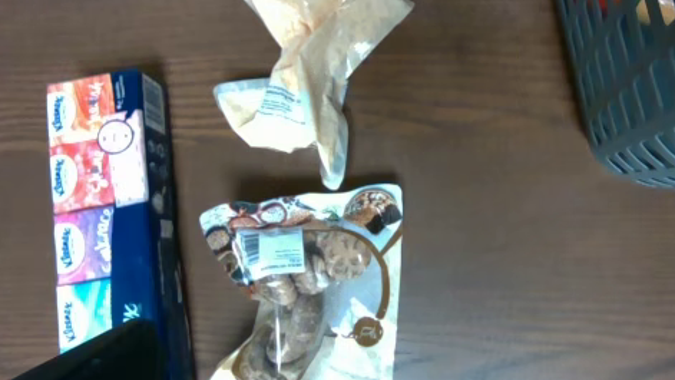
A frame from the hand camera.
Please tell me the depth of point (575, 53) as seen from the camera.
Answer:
33.5 cm, roughly.
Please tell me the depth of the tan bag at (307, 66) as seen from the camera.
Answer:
35.8 cm, roughly.
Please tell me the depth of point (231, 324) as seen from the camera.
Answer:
39.6 cm, roughly.
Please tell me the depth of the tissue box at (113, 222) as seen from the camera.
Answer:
36.1 cm, roughly.
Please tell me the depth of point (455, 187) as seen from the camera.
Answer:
37.9 cm, roughly.
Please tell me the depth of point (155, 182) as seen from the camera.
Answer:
37.9 cm, roughly.
